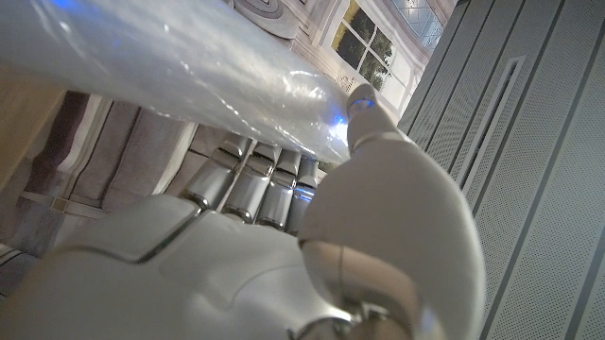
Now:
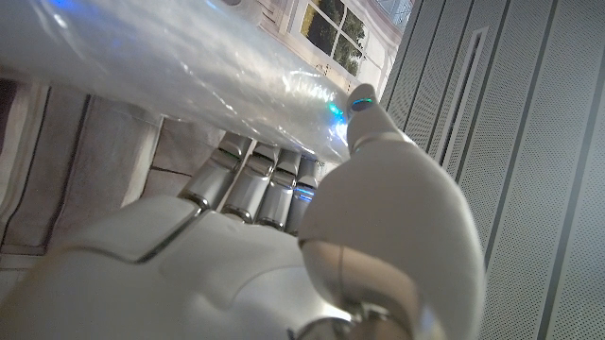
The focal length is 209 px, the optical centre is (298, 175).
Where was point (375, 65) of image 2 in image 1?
[400, 82]
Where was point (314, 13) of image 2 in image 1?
[345, 30]
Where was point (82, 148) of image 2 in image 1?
[138, 126]
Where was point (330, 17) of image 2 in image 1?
[360, 35]
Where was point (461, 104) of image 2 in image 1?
[489, 130]
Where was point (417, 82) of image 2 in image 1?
[445, 104]
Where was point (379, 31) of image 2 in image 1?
[407, 51]
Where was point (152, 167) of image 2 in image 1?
[189, 149]
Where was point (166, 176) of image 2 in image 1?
[199, 158]
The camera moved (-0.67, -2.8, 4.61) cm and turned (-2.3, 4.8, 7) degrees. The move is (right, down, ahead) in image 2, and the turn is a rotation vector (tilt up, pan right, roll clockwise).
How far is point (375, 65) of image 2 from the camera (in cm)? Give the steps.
Same point in image 1: (400, 82)
Lens distortion: small, but non-square pixels can throw off triangulation
Depth ≈ 76.8 cm
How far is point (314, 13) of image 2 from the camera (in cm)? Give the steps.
Same point in image 1: (345, 30)
Lens distortion: small, but non-square pixels can throw off triangulation
Depth ≈ 60.2 cm
